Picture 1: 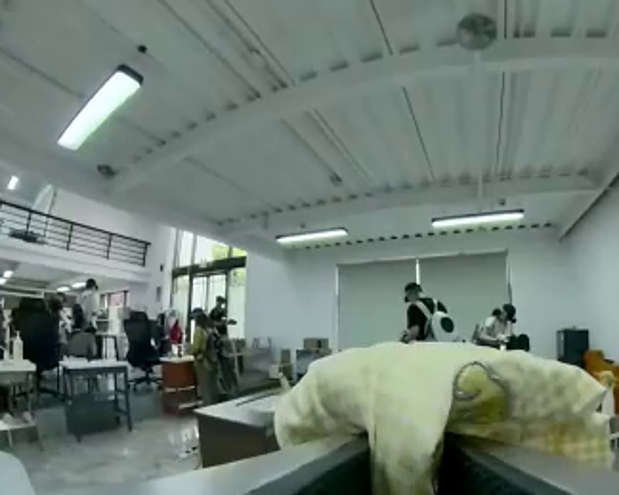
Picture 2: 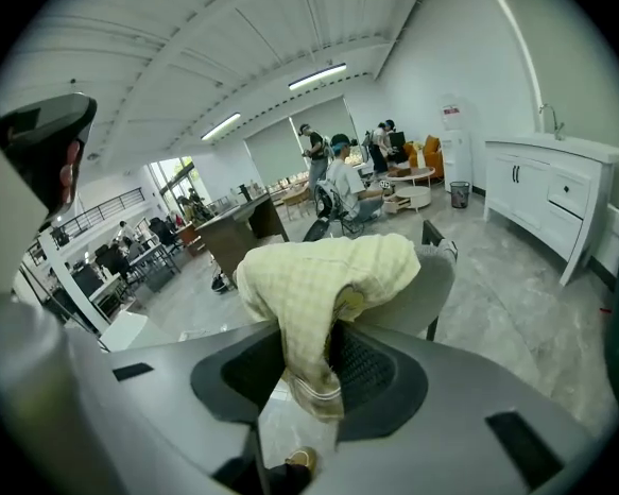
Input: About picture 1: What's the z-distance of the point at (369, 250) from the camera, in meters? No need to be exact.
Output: Approximately 5.0 meters.
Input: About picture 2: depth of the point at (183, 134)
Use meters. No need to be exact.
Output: Roughly 2.8 meters from the viewpoint.
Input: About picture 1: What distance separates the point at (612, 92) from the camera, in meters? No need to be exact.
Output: Somewhere near 1.3 meters.
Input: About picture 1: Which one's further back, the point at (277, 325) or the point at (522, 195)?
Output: The point at (277, 325), by depth.
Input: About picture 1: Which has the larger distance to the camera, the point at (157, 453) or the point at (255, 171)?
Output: The point at (255, 171), I'd say.
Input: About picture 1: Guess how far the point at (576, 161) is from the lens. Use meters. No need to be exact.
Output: Roughly 2.2 meters.
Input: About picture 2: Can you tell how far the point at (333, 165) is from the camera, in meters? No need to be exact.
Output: I'd say 1.4 meters.
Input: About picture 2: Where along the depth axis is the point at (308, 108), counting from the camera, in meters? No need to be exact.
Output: The camera is 3.6 meters from the point at (308, 108).
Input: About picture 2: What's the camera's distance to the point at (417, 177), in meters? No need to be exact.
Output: Approximately 1.4 meters.
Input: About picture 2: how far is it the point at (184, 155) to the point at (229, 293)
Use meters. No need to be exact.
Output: It's about 4.4 meters.
